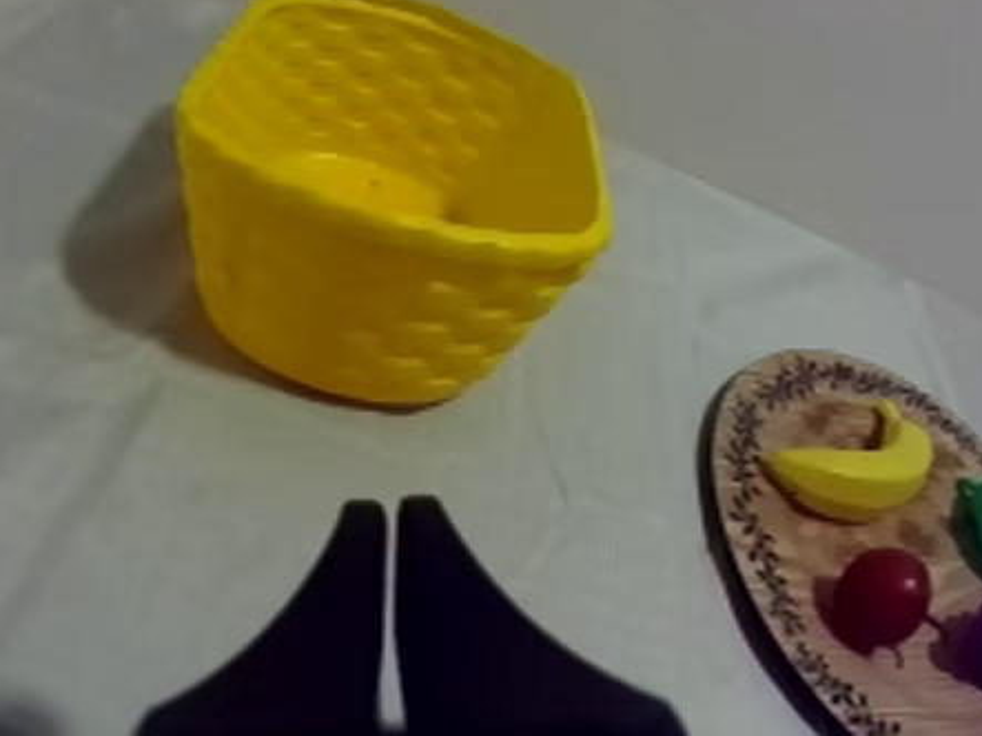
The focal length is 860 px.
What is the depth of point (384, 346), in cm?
35.5
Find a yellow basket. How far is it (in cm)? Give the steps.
Position in the image: (453, 264)
Opposite edges: (179, 99), (562, 291)
Span in the image = √((562 − 179)² + (291 − 99)²) = 428 px
Actual span ≈ 17.2 cm
Distance from the camera = focal length × actual span / span in the image = 860 × 17.2 / 428 = 34.6 cm
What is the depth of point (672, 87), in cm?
67.1
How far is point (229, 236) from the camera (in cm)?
33.6
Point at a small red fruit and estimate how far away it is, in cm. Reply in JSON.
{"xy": [881, 593], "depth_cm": 32.8}
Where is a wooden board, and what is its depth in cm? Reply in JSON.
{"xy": [799, 397], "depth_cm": 47.3}
